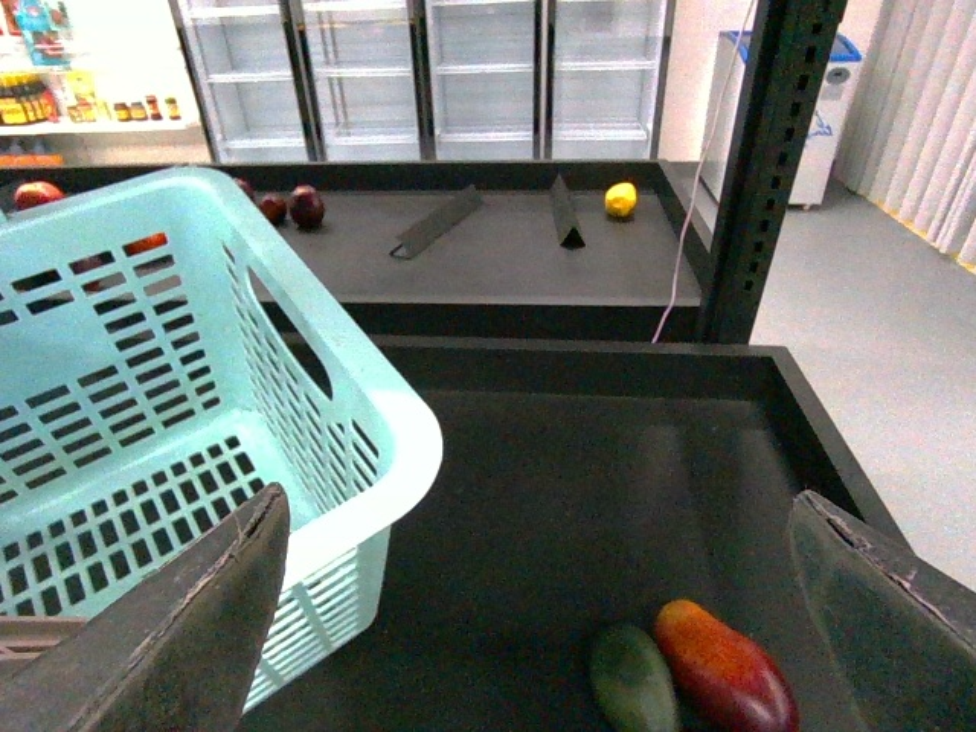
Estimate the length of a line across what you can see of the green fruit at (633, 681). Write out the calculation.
Real size ≈ 5.7 cm
Endpoints: (594, 691), (669, 673)
Size in pixels = √((669 − 594)² + (691 − 673)²) = 77 px
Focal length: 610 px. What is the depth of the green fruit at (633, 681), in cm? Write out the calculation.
Depth = focal length × real size / size in pixels = 610 × 5.7 / 77 = 45.2 cm
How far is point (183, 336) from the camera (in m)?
0.416
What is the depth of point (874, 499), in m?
0.550
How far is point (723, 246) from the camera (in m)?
0.742
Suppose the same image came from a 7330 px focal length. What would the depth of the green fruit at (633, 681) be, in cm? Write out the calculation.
Depth = focal length × real size / size in pixels = 7330 × 5.7 / 77 = 542.6 cm
